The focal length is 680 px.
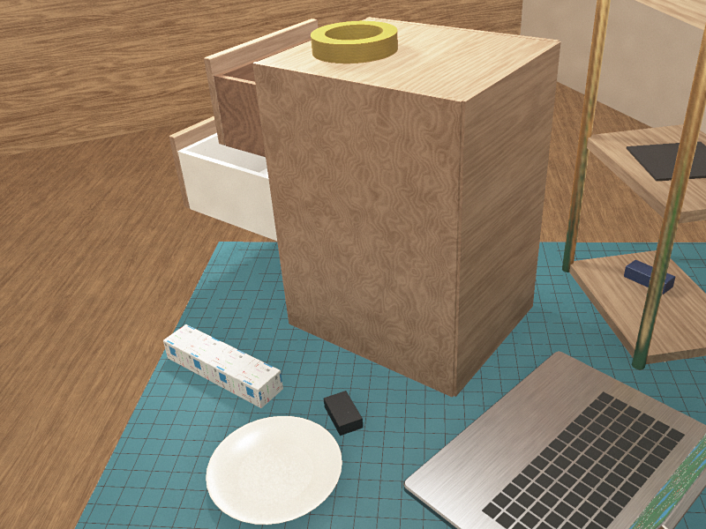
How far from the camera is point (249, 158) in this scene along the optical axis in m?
1.214

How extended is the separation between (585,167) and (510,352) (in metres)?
0.317

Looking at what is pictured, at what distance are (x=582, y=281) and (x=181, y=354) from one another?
65.5 cm

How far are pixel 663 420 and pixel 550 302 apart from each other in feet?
0.941

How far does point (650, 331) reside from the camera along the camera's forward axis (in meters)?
0.932

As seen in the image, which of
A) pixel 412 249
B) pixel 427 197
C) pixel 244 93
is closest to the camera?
pixel 427 197

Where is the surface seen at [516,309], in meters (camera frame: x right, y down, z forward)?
(0.251, 0.068, 1.046)

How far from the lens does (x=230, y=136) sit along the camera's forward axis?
0.991 m

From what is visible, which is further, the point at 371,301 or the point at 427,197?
the point at 371,301

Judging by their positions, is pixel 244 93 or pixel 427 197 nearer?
pixel 427 197

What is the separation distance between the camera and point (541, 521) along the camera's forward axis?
2.493 ft

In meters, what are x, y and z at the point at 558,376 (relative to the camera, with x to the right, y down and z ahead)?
(0.286, 0.157, 0.950)

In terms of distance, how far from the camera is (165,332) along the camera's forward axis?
2.486 metres

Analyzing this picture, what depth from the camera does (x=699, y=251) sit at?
1211mm

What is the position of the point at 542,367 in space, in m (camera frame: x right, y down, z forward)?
(0.269, 0.146, 0.969)

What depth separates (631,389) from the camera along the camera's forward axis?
0.922 meters

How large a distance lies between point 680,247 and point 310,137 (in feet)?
2.445

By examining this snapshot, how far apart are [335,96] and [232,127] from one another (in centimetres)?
22.4

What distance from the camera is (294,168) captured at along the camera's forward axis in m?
0.921

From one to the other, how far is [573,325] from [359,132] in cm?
48.3

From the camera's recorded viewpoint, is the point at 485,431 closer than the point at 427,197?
No

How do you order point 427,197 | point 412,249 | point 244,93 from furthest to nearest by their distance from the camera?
point 244,93
point 412,249
point 427,197

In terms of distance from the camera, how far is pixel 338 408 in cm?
91.5
